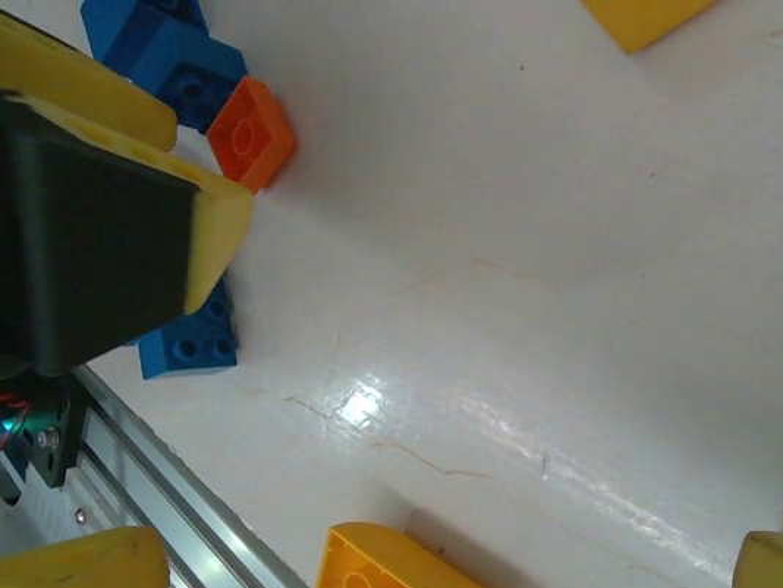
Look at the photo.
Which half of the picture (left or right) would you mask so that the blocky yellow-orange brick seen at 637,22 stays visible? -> left
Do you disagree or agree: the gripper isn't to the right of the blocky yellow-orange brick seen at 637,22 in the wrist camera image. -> agree
